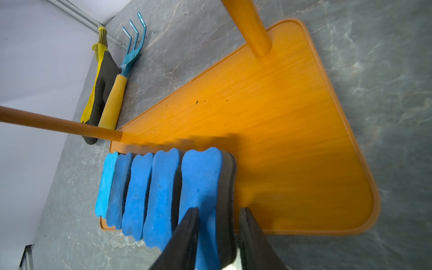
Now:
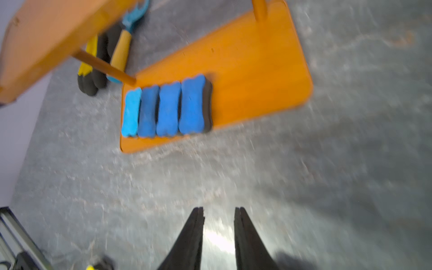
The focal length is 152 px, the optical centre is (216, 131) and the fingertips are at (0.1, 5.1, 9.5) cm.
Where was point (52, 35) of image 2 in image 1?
out of view
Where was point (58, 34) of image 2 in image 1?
out of view
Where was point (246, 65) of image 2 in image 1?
[242, 129]
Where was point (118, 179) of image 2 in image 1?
[99, 258]
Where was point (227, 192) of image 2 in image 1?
out of view
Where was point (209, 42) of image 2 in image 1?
[194, 90]
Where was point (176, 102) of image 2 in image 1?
[145, 188]
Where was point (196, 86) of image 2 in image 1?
[168, 168]
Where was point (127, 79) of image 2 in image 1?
[111, 136]
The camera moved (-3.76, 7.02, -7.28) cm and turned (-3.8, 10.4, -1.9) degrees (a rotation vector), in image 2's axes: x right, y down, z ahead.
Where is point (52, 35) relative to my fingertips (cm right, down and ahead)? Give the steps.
Same point in image 1: out of view, so can't triangulate
Depth ≈ 10.4 cm
Right of the camera ≈ -11.4 cm
Down from the camera ≈ -6.1 cm
From the fingertips = (right, down, depth) - fingertips = (-11.4, -6.1, 10.4) - (0.1, 5.1, 9.5) = (-11.5, -11.2, 0.9) cm
Between the fingers? no
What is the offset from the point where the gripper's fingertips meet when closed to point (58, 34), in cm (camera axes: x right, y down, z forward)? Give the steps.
Same point in image 1: out of view, so can't triangulate
Depth ≈ 10.1 cm
Right of the camera ≈ -10.6 cm
Down from the camera ≈ -6.0 cm
From the fingertips = (right, down, depth) - fingertips = (-10.6, -6.0, 10.1) - (0.1, 5.1, 9.5) = (-10.7, -11.1, 0.6) cm
Between the fingers? no
